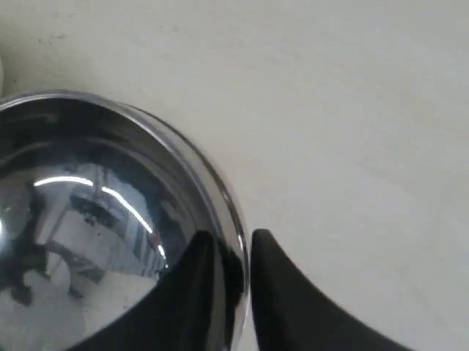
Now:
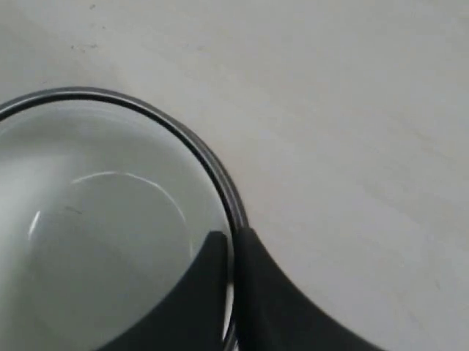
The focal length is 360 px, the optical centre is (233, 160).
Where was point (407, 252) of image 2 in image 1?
[403, 228]
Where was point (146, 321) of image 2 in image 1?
on the gripper
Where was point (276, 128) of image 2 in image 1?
[261, 110]
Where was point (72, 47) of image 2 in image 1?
[39, 39]
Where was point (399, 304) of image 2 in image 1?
[398, 281]
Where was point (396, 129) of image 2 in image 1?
[387, 101]
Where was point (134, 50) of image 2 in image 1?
[105, 37]
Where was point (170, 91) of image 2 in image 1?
[147, 78]
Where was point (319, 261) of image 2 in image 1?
[315, 244]
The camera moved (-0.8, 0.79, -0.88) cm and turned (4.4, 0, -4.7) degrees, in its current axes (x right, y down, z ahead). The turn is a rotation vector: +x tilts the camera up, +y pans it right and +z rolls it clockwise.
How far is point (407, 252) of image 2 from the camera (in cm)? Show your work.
Same point in image 1: (403, 228)
Lens distortion: small
Without the rotation = (403, 228) rotated by (-4.4, 0, 4.7) degrees = (399, 271)
Parallax in y = 271 − 252 = 19 px
Pixels from centre = 271 − 160 = 111 px
Depth = (focal length × move down − pixels from centre × move ahead) / parallax = (360 × 0.79 − 111 × (-0.88)) / 19 = (284.4 − (-97.68)) / 19 = 382.08 / 19 = 20.1 cm
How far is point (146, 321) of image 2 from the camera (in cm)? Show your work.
Same point in image 1: it moves with the camera, so can't triangulate
Depth by eye ≈ 7.0 cm
